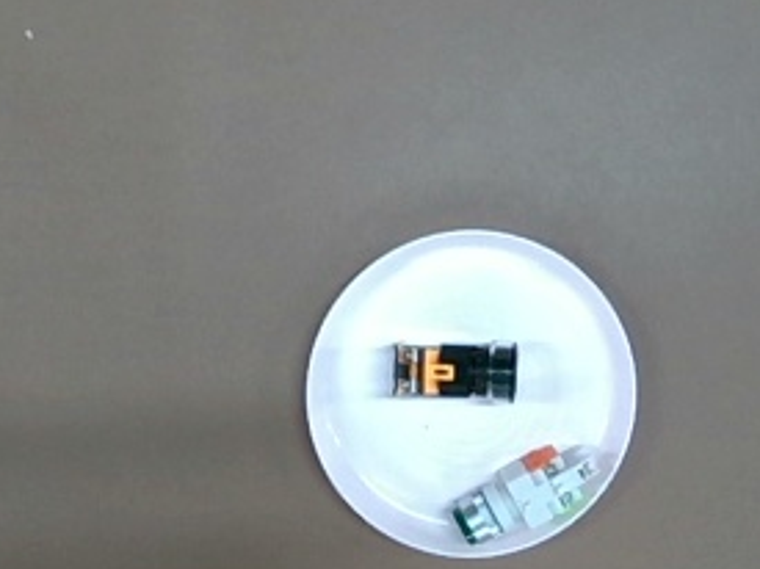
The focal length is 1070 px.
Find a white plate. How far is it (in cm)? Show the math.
Position in the image: (399, 454)
Endpoints: (308, 393), (634, 393)
Size in pixels = 634 - 308 = 326 px
Actual size ≈ 18.4 cm
Depth = focal length × actual size / size in pixels = 1070 × 18.4 / 326 = 60.4 cm
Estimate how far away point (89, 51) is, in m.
0.602
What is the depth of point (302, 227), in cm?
60.9
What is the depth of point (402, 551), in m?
0.623
